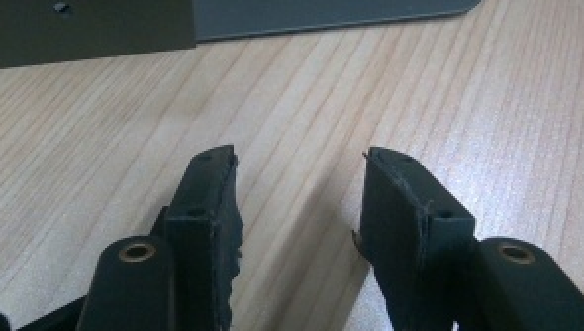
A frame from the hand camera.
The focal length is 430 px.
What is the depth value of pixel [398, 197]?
2.9 in
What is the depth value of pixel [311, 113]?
4.9 in
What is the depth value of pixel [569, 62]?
5.7 in
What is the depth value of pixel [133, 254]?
2.6 in
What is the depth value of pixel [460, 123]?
5.1 in
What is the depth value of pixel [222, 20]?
5.2 in
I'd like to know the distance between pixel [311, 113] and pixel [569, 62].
3.5 in
